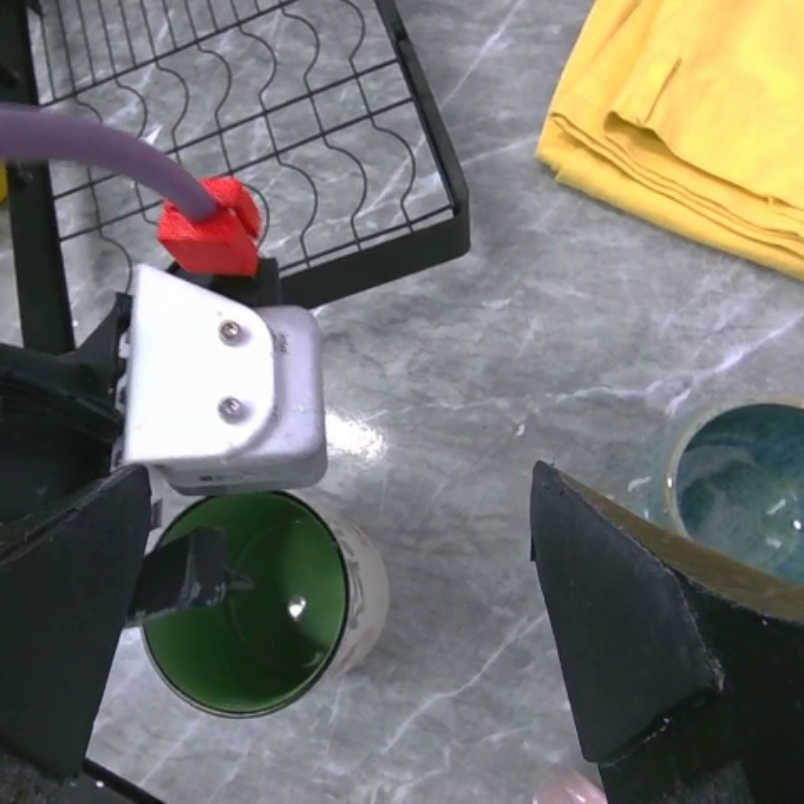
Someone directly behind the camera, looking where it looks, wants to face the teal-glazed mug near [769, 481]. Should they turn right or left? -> right
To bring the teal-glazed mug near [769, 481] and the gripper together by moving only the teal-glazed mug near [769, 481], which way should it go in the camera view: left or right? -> left
